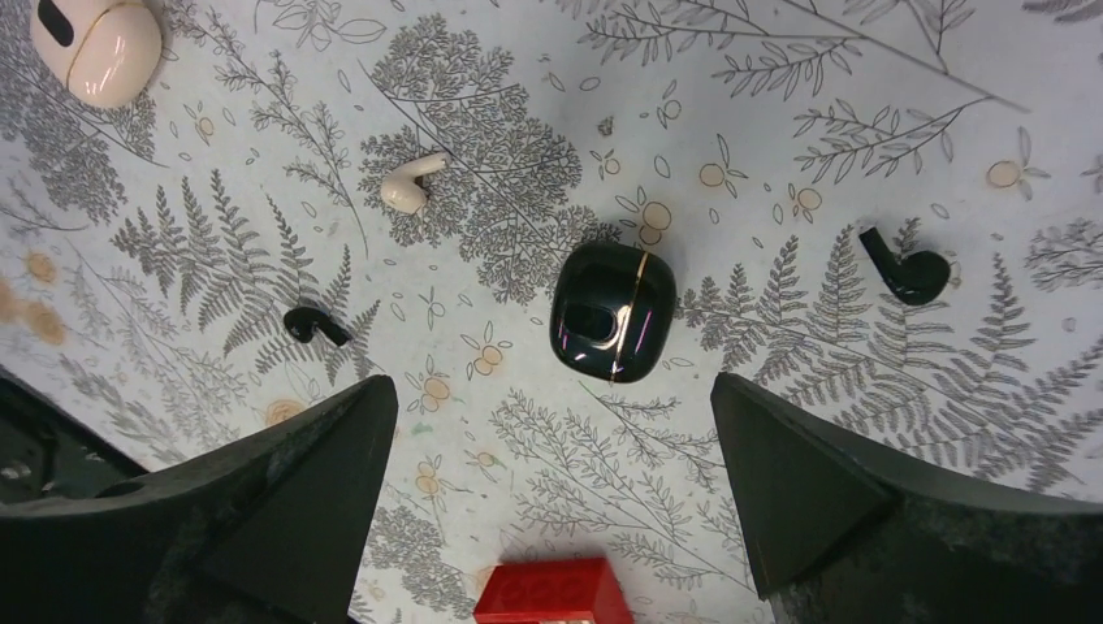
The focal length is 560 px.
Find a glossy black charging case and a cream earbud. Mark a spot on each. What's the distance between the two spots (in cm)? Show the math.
Glossy black charging case: pixel (614, 289), depth ≈ 20.0 cm
Cream earbud: pixel (403, 195), depth ≈ 22.2 cm
Difference across the image ≈ 8.9 cm
Depth difference = 22.2 - 20.0 = 2.2 cm
Total distance = sqrt(difference across the image^2 + depth difference^2) = sqrt(8.9^2 + 2.2^2) = 9.2 cm
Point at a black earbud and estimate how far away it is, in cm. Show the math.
Pixel: (917, 273)
Edges: (871, 259), (944, 288)
Size in pixels = sqrt((944 - 871)^2 + (288 - 259)^2) = 79 px
True size ≈ 2.4 cm
Depth = focal length * true size / size in pixels = 560 * 2.4 / 79 = 17.0 cm
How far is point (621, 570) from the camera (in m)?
0.280
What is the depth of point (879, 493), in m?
0.073
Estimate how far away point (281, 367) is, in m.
0.292
